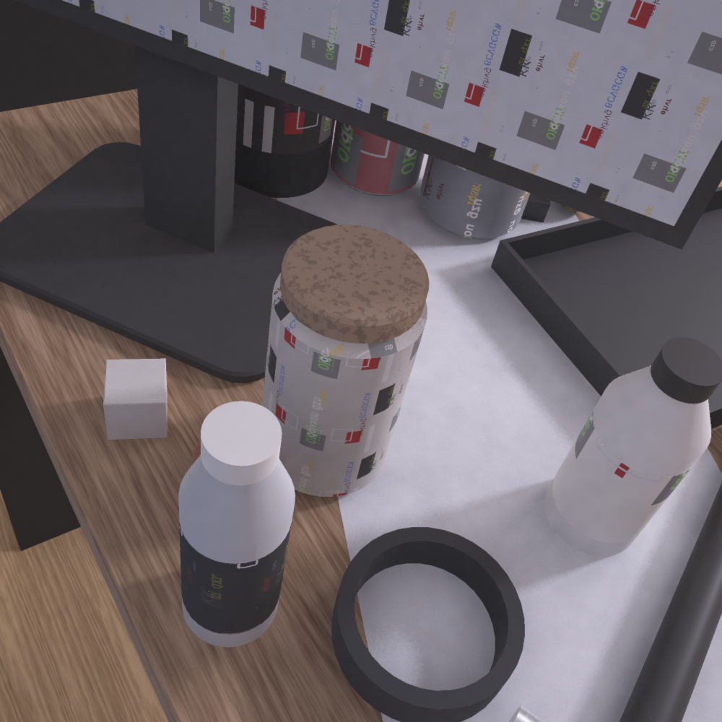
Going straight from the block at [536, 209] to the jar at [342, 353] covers 343 millimeters.
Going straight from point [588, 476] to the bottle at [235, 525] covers 199 millimeters.
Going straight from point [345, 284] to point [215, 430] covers 100 millimeters.
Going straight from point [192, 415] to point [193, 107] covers 184 millimeters.
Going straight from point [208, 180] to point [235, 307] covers 83 millimeters.
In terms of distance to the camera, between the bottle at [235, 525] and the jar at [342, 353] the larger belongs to the jar.
